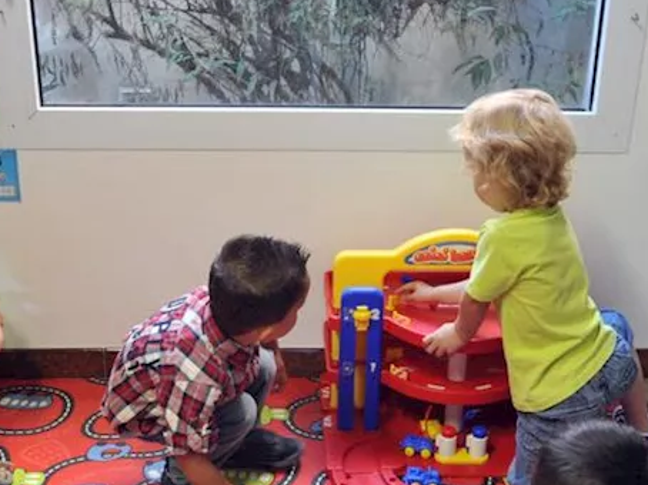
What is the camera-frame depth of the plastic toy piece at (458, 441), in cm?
212.7
